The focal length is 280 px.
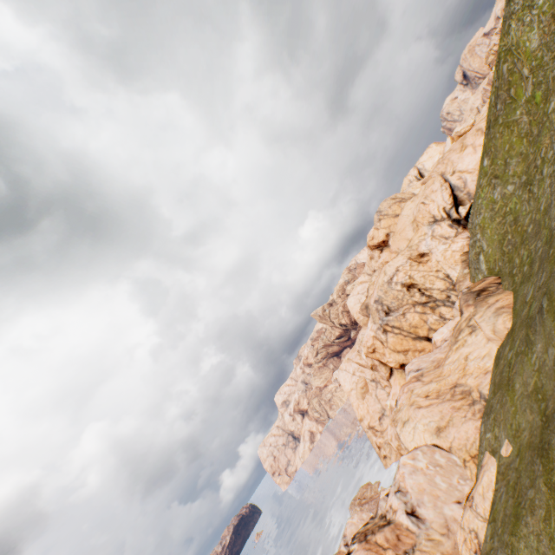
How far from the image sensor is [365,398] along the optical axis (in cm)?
7256

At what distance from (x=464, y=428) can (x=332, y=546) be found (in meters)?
63.8

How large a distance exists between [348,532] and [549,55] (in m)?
60.8

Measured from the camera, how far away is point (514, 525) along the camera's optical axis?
11.9 meters

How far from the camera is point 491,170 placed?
33.6 m

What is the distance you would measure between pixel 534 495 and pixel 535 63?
3585cm

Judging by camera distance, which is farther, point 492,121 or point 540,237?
point 492,121

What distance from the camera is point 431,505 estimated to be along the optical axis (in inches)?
723

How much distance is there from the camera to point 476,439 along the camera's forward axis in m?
20.8

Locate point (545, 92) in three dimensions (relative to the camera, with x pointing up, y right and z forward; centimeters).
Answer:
(1703, 2461, 2553)

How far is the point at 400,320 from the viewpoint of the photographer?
4841 cm

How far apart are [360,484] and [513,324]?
68905 mm

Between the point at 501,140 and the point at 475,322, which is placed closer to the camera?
the point at 475,322

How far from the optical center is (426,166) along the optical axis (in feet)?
248

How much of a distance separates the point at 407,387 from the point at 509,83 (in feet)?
115

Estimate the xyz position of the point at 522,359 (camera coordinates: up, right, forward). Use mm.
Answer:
(-4827, 14428, 16344)

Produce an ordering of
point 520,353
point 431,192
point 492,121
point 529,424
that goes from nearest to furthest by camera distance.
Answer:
point 529,424
point 520,353
point 492,121
point 431,192

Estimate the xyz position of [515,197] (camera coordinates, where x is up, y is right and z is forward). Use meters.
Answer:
(8.42, 25.00, 29.14)

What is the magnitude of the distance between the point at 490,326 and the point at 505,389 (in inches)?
309

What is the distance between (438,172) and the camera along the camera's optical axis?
4912 centimetres

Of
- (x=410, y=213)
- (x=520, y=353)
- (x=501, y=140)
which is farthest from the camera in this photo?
(x=410, y=213)

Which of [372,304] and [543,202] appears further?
[372,304]

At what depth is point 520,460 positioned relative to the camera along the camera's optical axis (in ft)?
44.9
